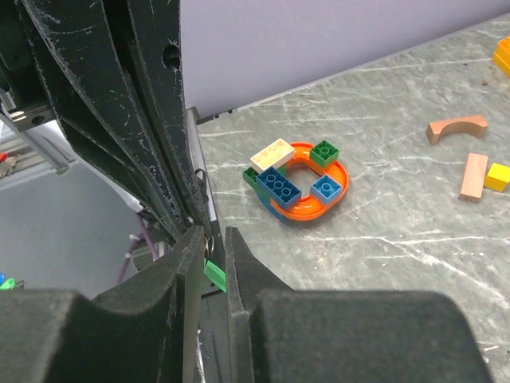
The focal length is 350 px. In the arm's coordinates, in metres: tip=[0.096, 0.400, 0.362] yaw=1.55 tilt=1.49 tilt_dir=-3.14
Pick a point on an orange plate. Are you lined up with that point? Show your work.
Orange plate: at (308, 209)
Spot straight below the gripper: (296, 365)
Offset right in the image ≈ 0.044 m
Offset up in the image ≈ 0.199 m
Image right, in the arm's axes = (cos(yaw), sin(yaw)) = (cos(1.55), sin(1.55)) = (0.021, 1.000)
Image up, in the arm's axes = (-sin(yaw), cos(yaw)) = (-1.000, 0.021)
Move = offset right · image right + offset up · image up = 0.044 · (0.021, 1.000) + 0.199 · (-1.000, 0.021) = (-0.198, 0.048) m
Target = tip + move = (0.096, 0.400) + (-0.198, 0.048) = (-0.102, 0.448) m
Distance to move = √((-0.198)² + 0.048²) = 0.204 m
Lined up (within 0.02 m)? 0.204 ≥ 0.02, so no
